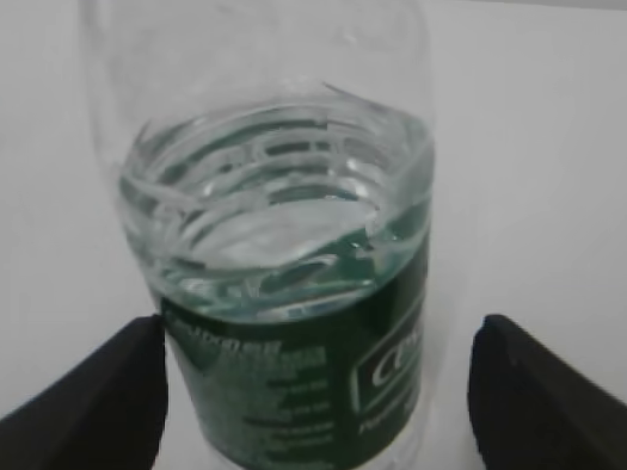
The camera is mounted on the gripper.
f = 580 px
Operator: Estimate the camera's range to the spot at (12, 32). (in centimeters) Round it.
Robot: 43
Operator: What's the spatial distance between the spot at (564, 404) and the spot at (260, 347)? (in centimeters) Round it.
Robot: 5
Operator: How far is the spot at (509, 239) from the spot at (241, 443)? (in centimeters) Round it.
Robot: 14
Operator: camera to the spot at (241, 443) distance pls
(in centimeters) Round it.
Robot: 13
Operator: Give the 3D distance separating the spot at (542, 249) and the spot at (540, 152). (in centimeters) Round it.
Robot: 7
Operator: what depth is the spot at (260, 347) at
(in centimeters) Round it.
Robot: 10
Operator: What's the distance to the spot at (540, 152) from the camera position? (in centimeters) Round it.
Robot: 26
Operator: Say whether the spot at (509, 239) is located less than 13 cm from the camera that shot this.
Robot: no
